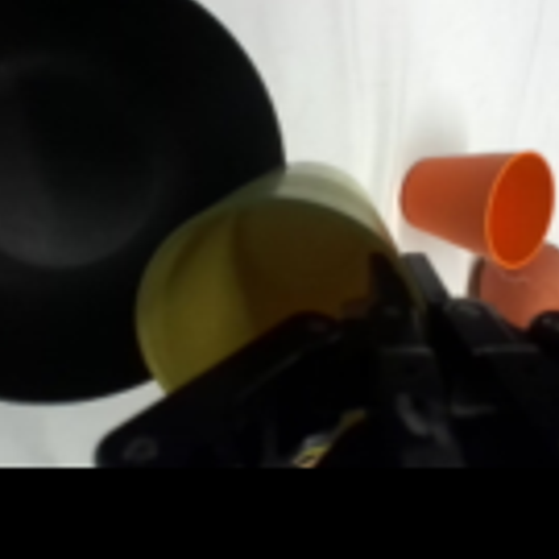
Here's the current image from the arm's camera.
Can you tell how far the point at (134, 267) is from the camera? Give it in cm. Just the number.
27.0
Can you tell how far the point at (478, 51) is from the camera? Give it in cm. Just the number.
40.0
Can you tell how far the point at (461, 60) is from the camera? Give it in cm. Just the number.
39.0
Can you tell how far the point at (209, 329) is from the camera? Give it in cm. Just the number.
17.8
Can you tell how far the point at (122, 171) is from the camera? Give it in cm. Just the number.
26.0
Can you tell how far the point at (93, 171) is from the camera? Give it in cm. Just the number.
25.4
